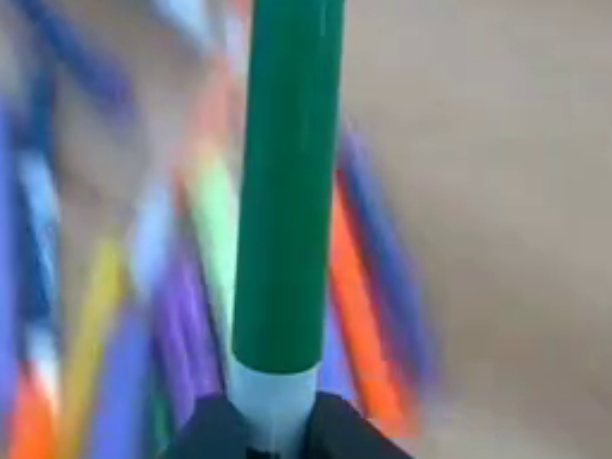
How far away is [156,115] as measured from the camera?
271 millimetres

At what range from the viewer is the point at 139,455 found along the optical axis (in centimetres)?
23.4

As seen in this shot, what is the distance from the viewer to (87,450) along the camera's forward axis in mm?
236

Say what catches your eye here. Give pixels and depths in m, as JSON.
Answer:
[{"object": "green-capped marker", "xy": [280, 199], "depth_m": 0.088}]

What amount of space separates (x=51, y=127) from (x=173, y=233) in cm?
6.6

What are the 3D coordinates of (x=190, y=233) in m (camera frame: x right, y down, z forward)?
(-0.038, 0.001, 0.251)

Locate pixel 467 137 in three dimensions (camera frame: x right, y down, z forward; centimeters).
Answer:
(4.9, -2.8, 25.4)

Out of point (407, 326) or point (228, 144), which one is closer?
point (407, 326)

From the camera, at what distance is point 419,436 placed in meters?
0.23

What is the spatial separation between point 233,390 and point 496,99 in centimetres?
18.5

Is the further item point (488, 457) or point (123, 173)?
point (123, 173)

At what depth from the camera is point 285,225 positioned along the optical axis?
8.8cm

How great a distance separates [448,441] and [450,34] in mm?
128

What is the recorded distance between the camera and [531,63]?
0.842ft

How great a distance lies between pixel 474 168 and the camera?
0.824 ft

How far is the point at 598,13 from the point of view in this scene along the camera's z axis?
0.26 meters

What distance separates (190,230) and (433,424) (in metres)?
0.10
